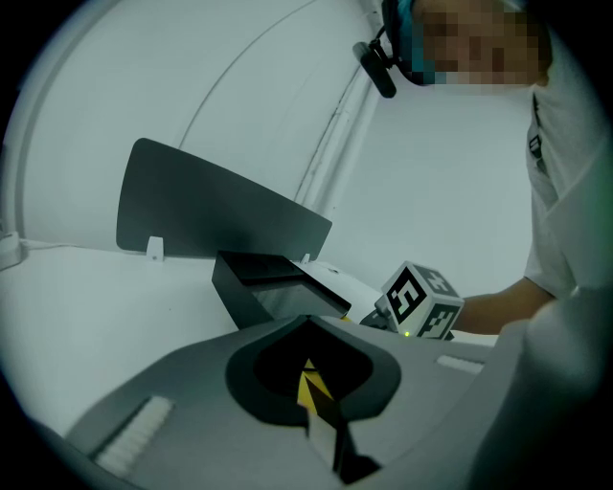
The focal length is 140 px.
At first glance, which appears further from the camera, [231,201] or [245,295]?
[231,201]

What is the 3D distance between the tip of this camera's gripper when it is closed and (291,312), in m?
0.143

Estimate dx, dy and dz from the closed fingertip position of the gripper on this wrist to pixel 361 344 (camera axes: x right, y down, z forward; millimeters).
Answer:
(17, -8, -54)

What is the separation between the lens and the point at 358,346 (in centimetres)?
5.4

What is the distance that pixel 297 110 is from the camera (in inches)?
19.07

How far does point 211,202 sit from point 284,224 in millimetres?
272

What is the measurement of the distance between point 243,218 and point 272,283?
0.222 meters

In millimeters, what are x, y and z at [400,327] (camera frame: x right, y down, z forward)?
(106, 95, 133)

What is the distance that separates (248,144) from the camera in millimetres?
422

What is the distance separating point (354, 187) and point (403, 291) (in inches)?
35.41

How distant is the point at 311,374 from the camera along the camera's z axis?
177 mm

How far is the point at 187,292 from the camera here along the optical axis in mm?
229

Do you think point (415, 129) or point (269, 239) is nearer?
point (269, 239)

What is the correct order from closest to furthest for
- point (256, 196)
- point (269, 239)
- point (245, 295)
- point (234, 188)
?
point (245, 295)
point (234, 188)
point (256, 196)
point (269, 239)

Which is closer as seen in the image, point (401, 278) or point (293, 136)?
point (401, 278)

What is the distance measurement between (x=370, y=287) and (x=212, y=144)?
39.87 inches

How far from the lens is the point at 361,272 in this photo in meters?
0.869

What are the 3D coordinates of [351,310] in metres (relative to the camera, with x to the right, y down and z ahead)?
(0.149, 0.226, 0.456)

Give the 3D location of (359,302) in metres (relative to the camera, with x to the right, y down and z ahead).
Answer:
(0.211, 0.238, 0.542)

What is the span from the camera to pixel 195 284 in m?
0.263

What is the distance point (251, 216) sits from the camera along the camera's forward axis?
1.372 feet

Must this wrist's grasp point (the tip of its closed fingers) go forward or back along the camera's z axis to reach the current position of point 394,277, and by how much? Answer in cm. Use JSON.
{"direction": "forward", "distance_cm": 6.6}

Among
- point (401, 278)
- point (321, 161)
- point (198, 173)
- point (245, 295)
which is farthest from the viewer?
point (321, 161)

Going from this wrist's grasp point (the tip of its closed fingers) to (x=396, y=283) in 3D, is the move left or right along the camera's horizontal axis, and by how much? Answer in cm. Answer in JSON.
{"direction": "right", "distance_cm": 10.8}

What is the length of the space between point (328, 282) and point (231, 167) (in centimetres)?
58.6

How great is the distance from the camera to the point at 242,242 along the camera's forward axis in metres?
0.436

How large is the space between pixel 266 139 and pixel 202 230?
1.313ft
